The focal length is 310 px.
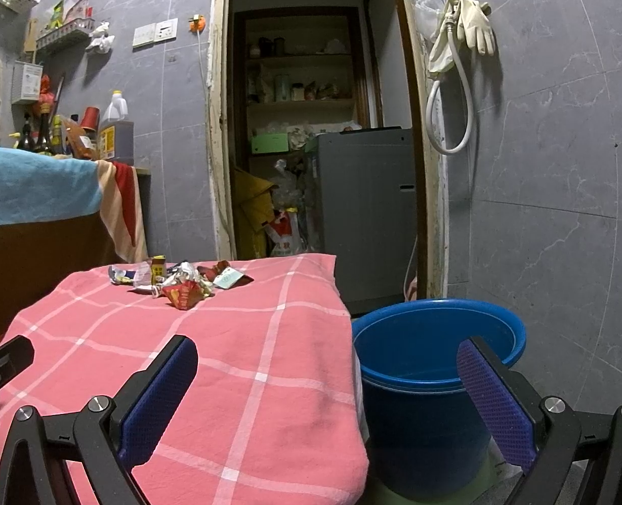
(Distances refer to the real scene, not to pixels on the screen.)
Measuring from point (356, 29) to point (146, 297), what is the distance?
7.819 ft

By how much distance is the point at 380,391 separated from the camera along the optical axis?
0.329 metres

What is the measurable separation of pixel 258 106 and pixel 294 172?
648mm

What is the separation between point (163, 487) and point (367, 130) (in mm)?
1371

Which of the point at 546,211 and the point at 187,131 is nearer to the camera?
the point at 546,211

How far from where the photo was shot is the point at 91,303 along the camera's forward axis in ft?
1.190

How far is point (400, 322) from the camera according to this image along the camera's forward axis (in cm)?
52.5

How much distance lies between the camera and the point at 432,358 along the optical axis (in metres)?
0.525

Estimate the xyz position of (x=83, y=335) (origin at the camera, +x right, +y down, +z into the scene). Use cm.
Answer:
(-25.6, 9.3, 27.2)

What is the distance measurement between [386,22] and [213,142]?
56.92 inches

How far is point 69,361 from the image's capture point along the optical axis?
0.746 feet

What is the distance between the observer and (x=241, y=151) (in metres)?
2.048

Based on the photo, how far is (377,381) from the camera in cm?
32.6

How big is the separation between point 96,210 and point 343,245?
3.293 ft

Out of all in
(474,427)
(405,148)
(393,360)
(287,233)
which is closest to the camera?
(474,427)

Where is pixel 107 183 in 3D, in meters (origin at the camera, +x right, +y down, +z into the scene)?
(-0.490, -0.162, 0.618)

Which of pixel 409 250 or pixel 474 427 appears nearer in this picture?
pixel 474 427

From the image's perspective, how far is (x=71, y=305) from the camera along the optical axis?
34.2 centimetres

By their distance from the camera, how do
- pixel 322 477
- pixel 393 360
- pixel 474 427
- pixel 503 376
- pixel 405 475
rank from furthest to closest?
pixel 393 360, pixel 405 475, pixel 474 427, pixel 322 477, pixel 503 376

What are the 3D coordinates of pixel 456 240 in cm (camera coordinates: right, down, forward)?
(50.6, -4.0, 99.9)

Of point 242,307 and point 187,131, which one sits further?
point 187,131

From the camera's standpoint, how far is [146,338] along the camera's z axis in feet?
0.915

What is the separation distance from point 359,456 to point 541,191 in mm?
740
